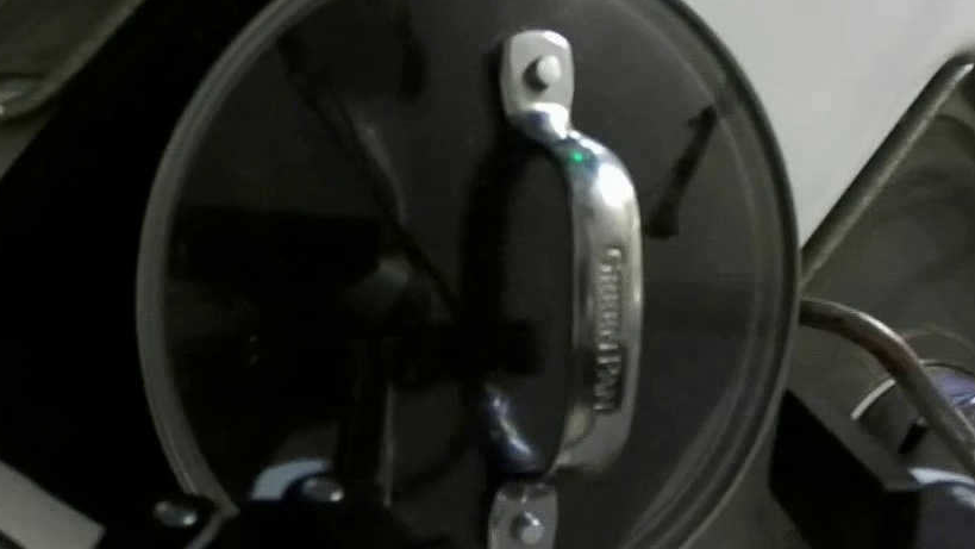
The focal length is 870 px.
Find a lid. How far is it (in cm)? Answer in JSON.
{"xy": [388, 337], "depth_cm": 18.5}
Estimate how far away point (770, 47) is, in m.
0.242
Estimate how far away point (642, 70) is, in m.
0.200
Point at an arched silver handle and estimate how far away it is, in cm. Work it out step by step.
Location: (536, 54)
Endpoints: (554, 32), (610, 461)
Size in pixels = √((610 − 554)² + (461 − 32)²) = 433 px
True size ≈ 9.1 cm
Distance = focal length × true size ÷ size in pixels = 870 × 9.1 ÷ 433 = 18.3 cm
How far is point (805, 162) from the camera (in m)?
0.252
